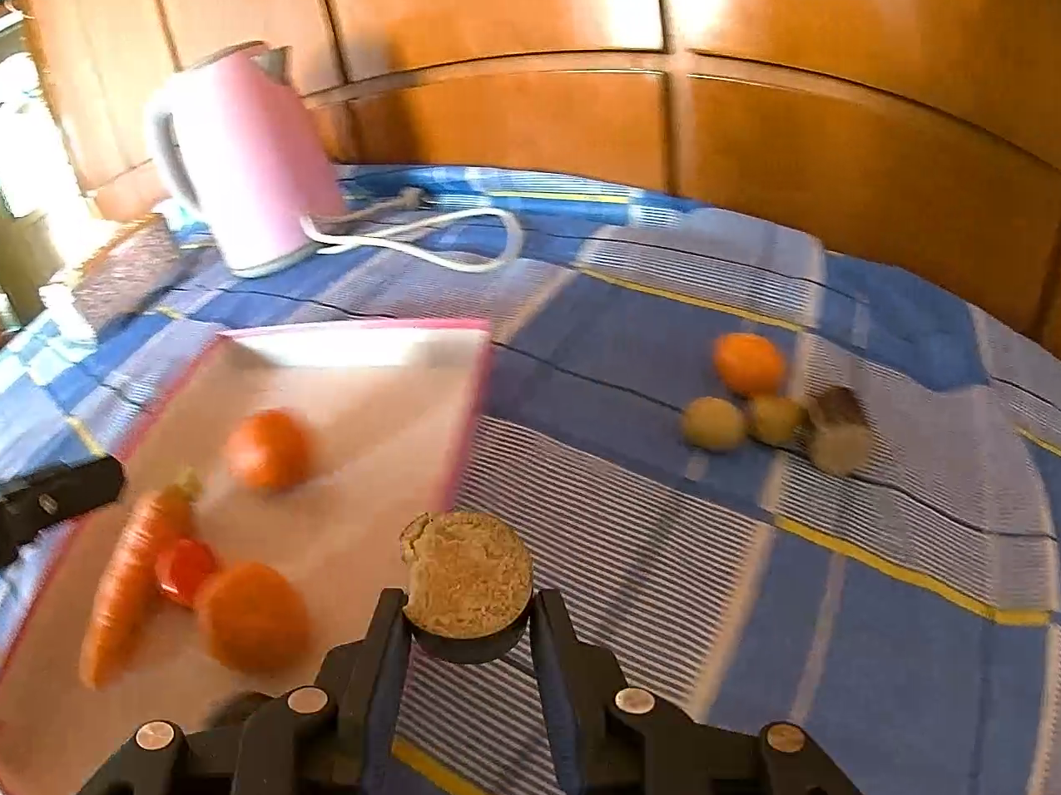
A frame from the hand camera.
Operator: Measure the width of the blurred cut slice at pixel (468, 573) from the image. Answer in cm. Return JSON.
Robot: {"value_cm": 2.8}
Operator: What distance is the blurred cut slice at pixel (468, 573) from the camera at? Answer in cm. Return JSON.
Robot: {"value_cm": 11.3}
